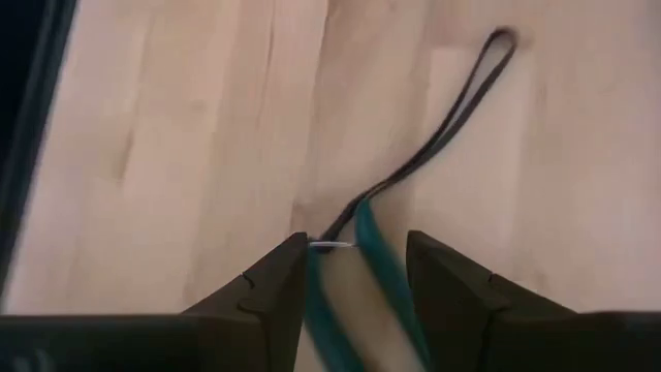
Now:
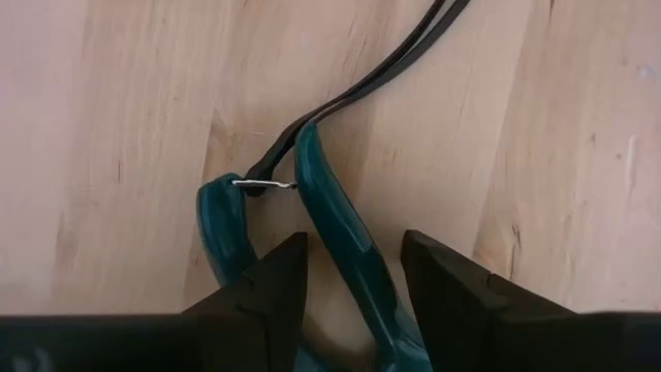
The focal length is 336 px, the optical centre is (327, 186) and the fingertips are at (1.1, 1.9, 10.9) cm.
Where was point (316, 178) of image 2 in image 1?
[372, 241]
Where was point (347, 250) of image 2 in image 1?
[402, 294]
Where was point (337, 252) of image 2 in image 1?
[391, 297]
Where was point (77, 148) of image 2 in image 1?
[202, 222]
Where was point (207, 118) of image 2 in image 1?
[290, 198]
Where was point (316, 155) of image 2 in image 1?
[370, 222]
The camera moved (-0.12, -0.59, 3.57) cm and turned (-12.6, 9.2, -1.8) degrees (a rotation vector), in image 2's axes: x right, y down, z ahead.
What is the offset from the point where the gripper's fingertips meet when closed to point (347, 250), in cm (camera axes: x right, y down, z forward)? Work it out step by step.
Same point in image 1: (402, 294)
Lens distortion: small
Corrected for the turn = (402, 294) rotated by (12.6, -9.2, 1.8) degrees = (343, 216)
Parallax in y = 216 - 250 = -34 px
Pixels from centre = 216 - 186 = 30 px
Depth = (focal length * move down - pixels from centre * move ahead) / parallax = (336 * (-0.59) - 30 * 3.57) / (-34) = (-198.24 - 107.1) / (-34) = -305.34 / (-34) = 9.0 cm
Right of the camera = (x - centre x) * depth / focal length = (347 - 327) * 9.0 / 336 = 0.5 cm
Down from the camera = (y - centre y) * depth / focal length = (250 - 186) * 9.0 / 336 = 1.7 cm
From the fingertips = (right, down, depth) - fingertips = (0.5, 1.7, 9.0) - (1.1, 1.9, 10.9) = (-0.6, -0.2, -1.9) cm
If I closed now, would that point be between the fingertips? yes
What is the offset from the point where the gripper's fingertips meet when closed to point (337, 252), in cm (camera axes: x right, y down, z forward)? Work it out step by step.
Same point in image 1: (391, 297)
Lens distortion: small
Corrected for the turn = (391, 297) rotated by (12.6, -9.2, 1.8) degrees = (332, 219)
Parallax in y = 219 - 252 = -33 px
Pixels from centre = 219 - 186 = 33 px
Depth = (focal length * move down - pixels from centre * move ahead) / parallax = (336 * (-0.59) - 33 * 3.57) / (-33) = (-198.24 - 117.81) / (-33) = -316.05 / (-33) = 9.6 cm
Right of the camera = (x - centre x) * depth / focal length = (337 - 327) * 9.6 / 336 = 0.3 cm
Down from the camera = (y - centre y) * depth / focal length = (252 - 186) * 9.6 / 336 = 1.9 cm
From the fingertips = (right, down, depth) - fingertips = (0.3, 1.9, 9.6) - (1.1, 1.9, 10.9) = (-0.8, 0.0, -1.3) cm
If I closed now, would that point be between the fingertips? yes
